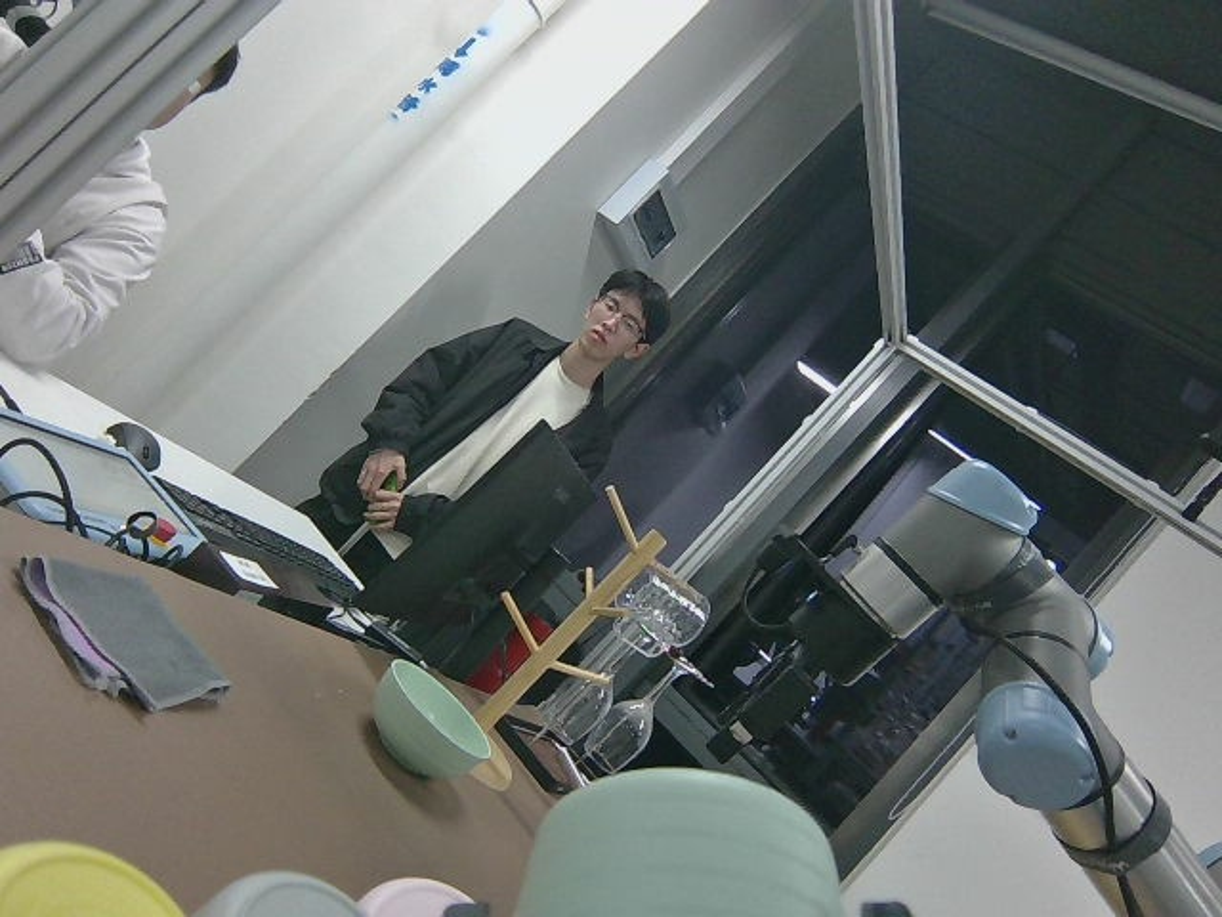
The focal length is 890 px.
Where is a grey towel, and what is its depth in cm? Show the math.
Location: (121, 635)
Edges: (55, 560), (174, 703)
Span in pixels = sqrt((174 - 55)^2 + (703 - 560)^2) = 186 px
Real span: about 12.8 cm
Depth = focal length * real span / span in pixels = 890 * 12.8 / 186 = 61.2 cm
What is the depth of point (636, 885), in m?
0.131
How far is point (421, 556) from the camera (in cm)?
108.4
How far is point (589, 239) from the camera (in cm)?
288.4
